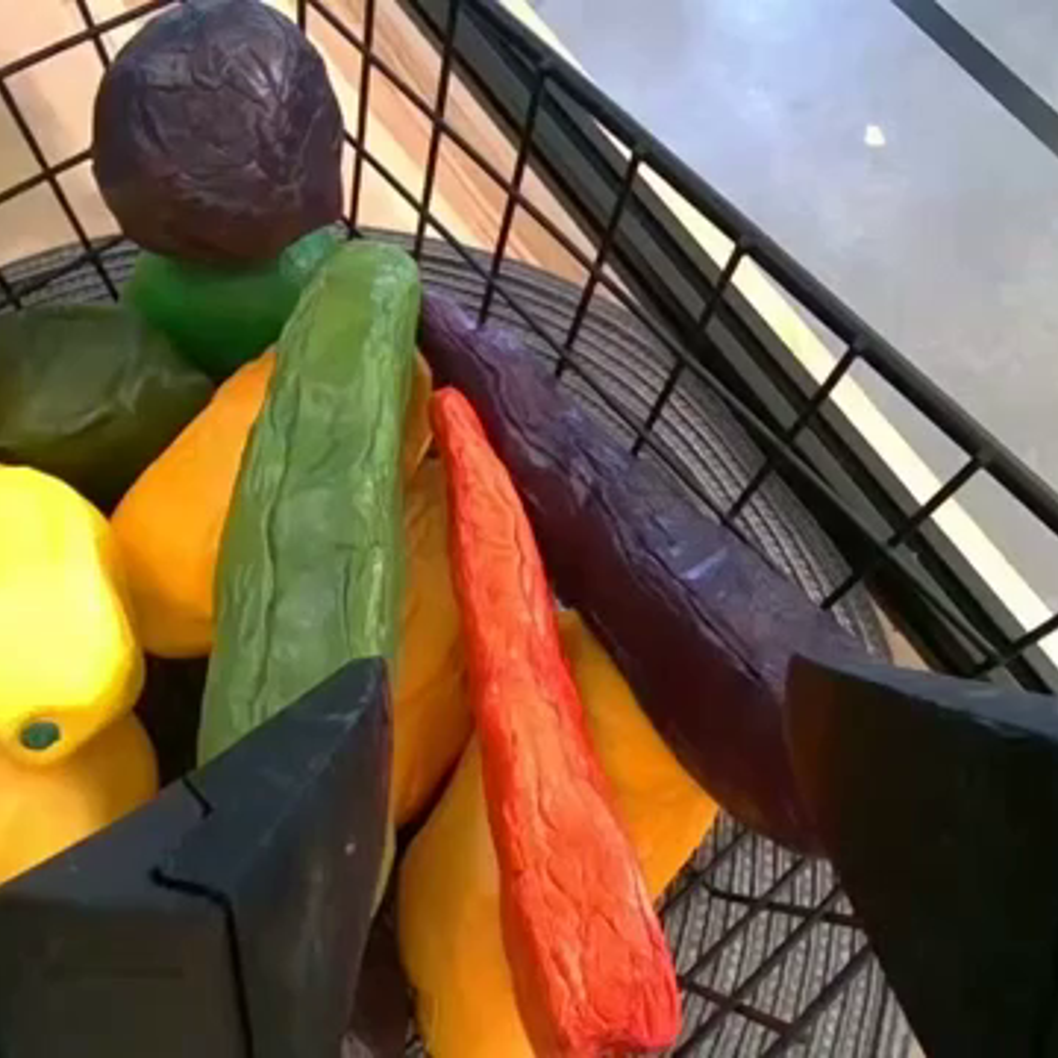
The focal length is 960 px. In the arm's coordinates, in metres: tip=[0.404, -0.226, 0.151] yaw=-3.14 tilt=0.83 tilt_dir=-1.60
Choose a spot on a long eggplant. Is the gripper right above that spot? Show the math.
Long eggplant: at (700, 618)
Spot straight below the gripper: (549, 814)
Error right in the picture ≈ 0.033 m
Error up in the picture ≈ 0.041 m
Picture right, in the arm's axes = (cos(yaw), sin(yaw)) = (cos(-3.14), sin(-3.14)) = (-1.000, -0.002)
Picture up, in the arm's axes = (-sin(yaw), cos(yaw)) = (0.002, -1.000)
Move = error right · picture right + error up · picture up = 0.033 · (-1.000, -0.002) + 0.041 · (0.002, -1.000) = (-0.033, -0.041) m
New position = tip + move = (0.404, -0.226) + (-0.033, -0.041) = (0.371, -0.267) m
Distance to move = √((-0.033)² + (-0.041)²) = 0.053 m
Lined up (within 0.02 m)? 0.053 ≥ 0.02, so no
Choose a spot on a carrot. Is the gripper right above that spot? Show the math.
Carrot: at (589, 956)
Spot straight below the gripper: (549, 814)
Error right in the picture ≈ 0.006 m
Error up in the picture ≈ -0.024 m
Picture right, in the arm's axes = (cos(yaw), sin(yaw)) = (cos(-3.14), sin(-3.14)) = (-1.000, -0.002)
Picture up, in the arm's axes = (-sin(yaw), cos(yaw)) = (0.002, -1.000)
Move = error right · picture right + error up · picture up = 0.006 · (-1.000, -0.002) + (-0.024) · (0.002, -1.000) = (-0.006, 0.024) m
New position = tip + move = (0.404, -0.226) + (-0.006, 0.024) = (0.398, -0.202) m
Distance to move = √((-0.006)² + 0.024²) = 0.025 m
Lined up (within 0.02 m)? 0.025 ≥ 0.02, so no
